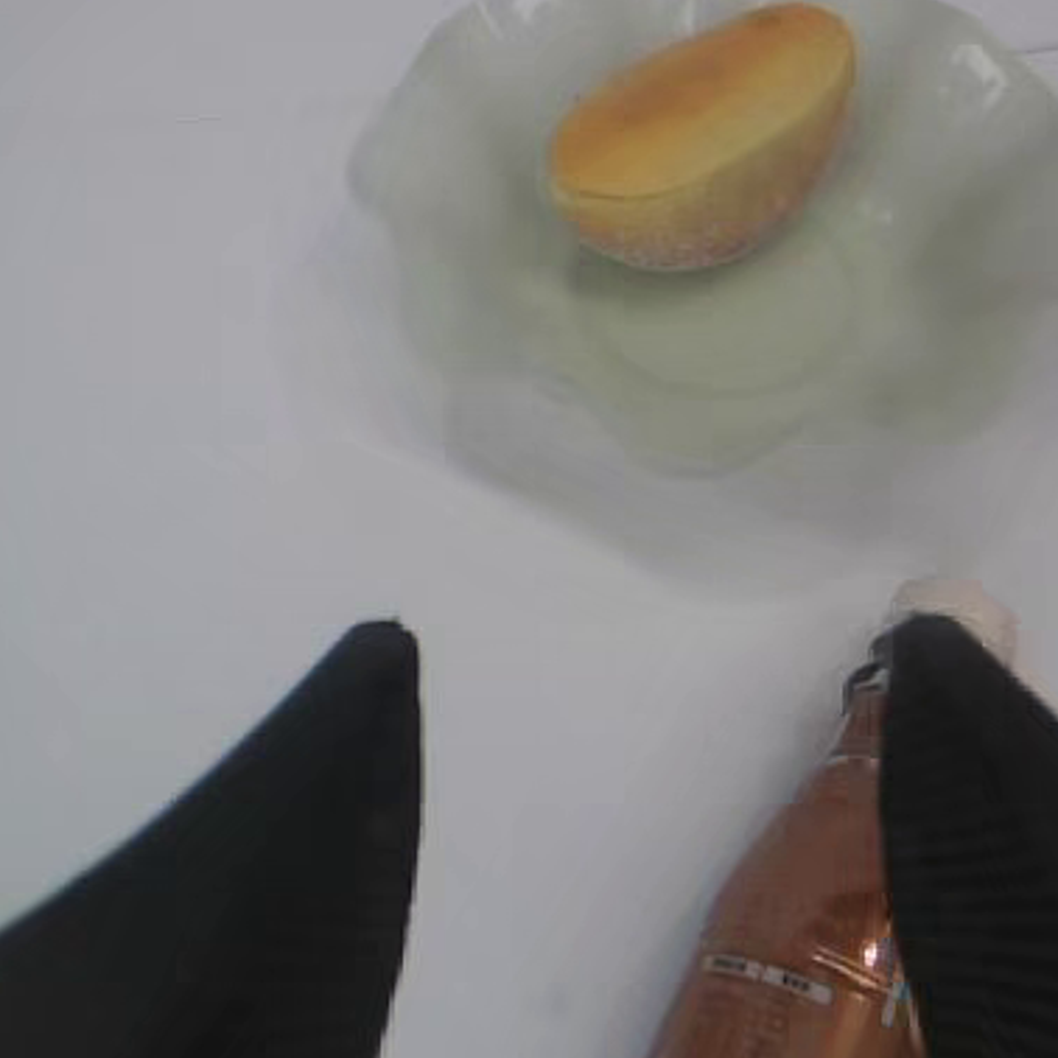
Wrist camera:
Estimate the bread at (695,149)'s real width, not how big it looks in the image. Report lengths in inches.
2.6 inches or so.

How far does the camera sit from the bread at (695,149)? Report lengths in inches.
That's 15.7 inches.

